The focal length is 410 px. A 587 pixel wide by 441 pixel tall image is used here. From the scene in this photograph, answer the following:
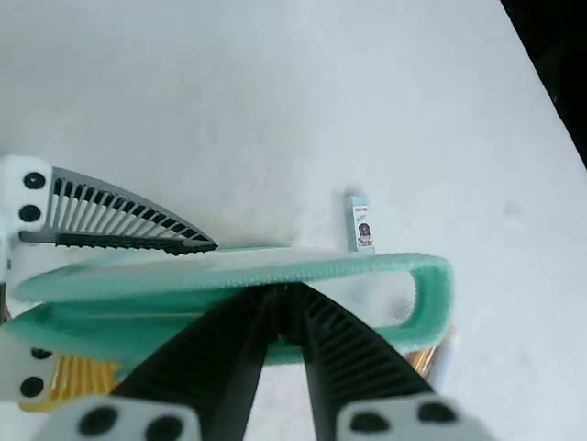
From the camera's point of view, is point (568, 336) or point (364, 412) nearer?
point (364, 412)

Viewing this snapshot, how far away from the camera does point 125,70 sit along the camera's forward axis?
0.932 feet

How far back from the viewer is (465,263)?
339mm

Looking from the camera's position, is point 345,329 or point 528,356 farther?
point 528,356

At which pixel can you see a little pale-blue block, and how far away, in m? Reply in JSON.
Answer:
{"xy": [360, 224], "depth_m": 0.319}

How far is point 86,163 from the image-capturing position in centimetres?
27.6

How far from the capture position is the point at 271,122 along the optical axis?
30.7cm

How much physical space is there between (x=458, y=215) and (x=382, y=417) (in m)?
0.290

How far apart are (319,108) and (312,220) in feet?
0.281

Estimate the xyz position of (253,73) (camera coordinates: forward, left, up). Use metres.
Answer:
(0.306, 0.037, 0.108)

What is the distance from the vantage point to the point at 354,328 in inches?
4.17

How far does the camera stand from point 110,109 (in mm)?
281

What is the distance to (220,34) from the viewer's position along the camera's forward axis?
11.86 inches

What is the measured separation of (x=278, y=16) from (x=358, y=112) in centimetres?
9.3

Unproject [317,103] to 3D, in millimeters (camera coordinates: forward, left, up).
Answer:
(317, -11, 90)

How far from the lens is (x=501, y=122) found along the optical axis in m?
0.353

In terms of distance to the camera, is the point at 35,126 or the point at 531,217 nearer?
the point at 35,126

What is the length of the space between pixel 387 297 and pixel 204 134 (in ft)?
0.603
